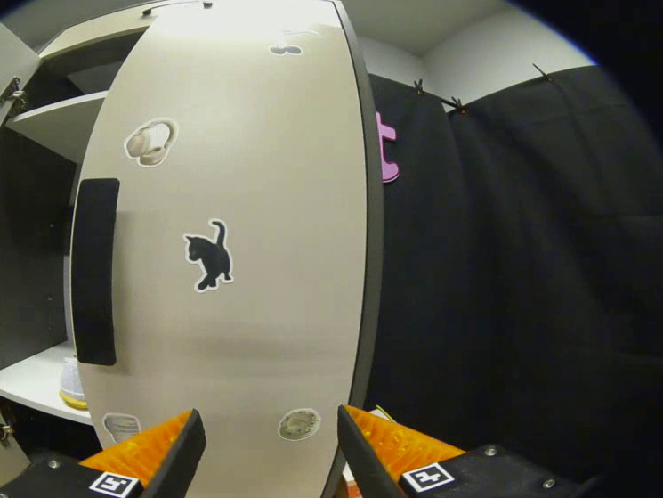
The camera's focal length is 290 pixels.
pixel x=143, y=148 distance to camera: 187 mm
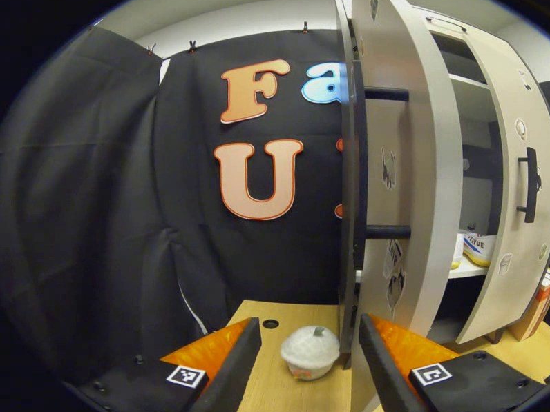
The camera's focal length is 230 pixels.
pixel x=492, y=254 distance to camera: 267 mm
